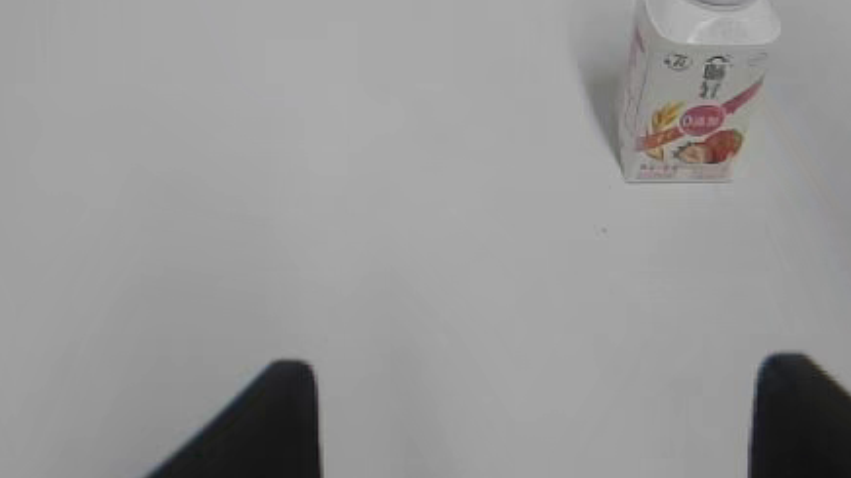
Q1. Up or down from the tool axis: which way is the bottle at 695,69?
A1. down

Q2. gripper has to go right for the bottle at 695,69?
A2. yes

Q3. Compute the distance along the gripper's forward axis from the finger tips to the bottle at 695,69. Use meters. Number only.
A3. 0.279

